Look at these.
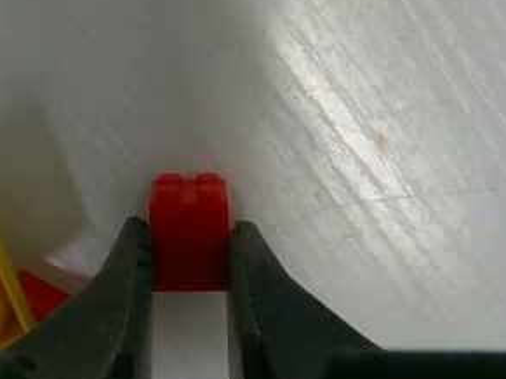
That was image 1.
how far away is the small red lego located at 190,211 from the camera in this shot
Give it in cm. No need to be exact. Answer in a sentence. The distance from the camera to the small red lego located at 190,211 comes out to 14 cm.
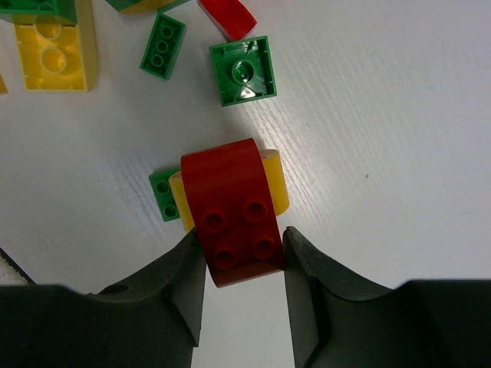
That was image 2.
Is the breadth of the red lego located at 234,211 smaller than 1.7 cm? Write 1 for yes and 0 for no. 0
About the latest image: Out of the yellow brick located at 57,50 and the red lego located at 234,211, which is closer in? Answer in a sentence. For the yellow brick located at 57,50 versus the red lego located at 234,211, closer to the camera is the red lego.
